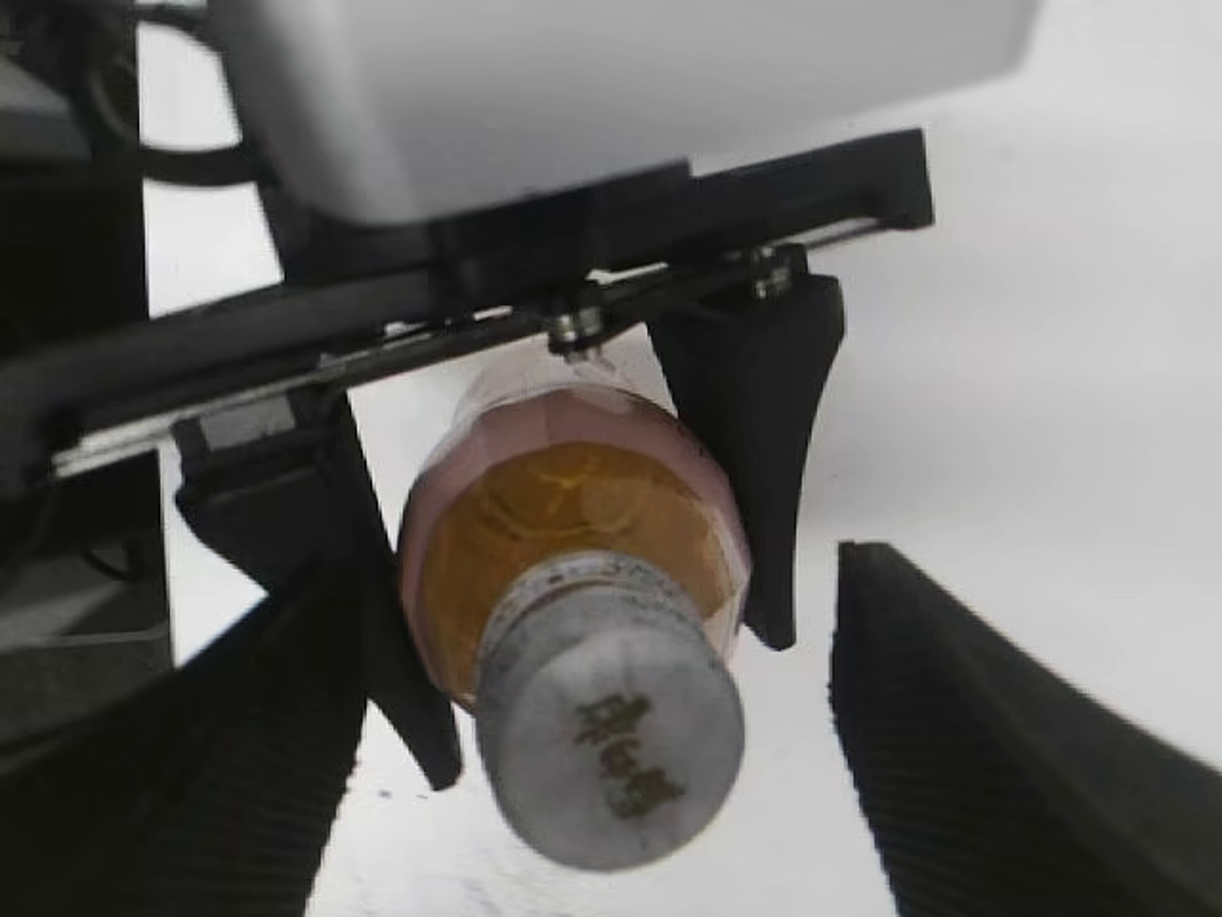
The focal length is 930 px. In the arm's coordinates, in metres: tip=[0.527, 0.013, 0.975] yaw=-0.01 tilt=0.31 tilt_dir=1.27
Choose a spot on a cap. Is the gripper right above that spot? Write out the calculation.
Cap: pixel (606, 738)
Going straight down, the gripper lands at: (606, 620)
Error right in the image ≈ -0.003 m
Error up in the image ≈ -0.006 m
Image right, in the arm's axes = (cos(yaw), sin(yaw)) = (cos(-0.01), sin(-0.01)) = (1.000, -0.010)
Image up, in the arm's axes = (-sin(yaw), cos(yaw)) = (0.010, 1.000)
Move = error right × image right + error up × image up = -0.003 × (1.000, -0.010) + (-0.006) × (0.010, 1.000) = (-0.003, -0.006) m
New position = tip + move = (0.527, 0.013) + (-0.003, -0.006) = (0.524, 0.007) m
Length of the move = √((-0.003)² + (-0.006)²) = 0.007 m
Lined up (within 0.02 m)? 0.007 < 0.02, so yes
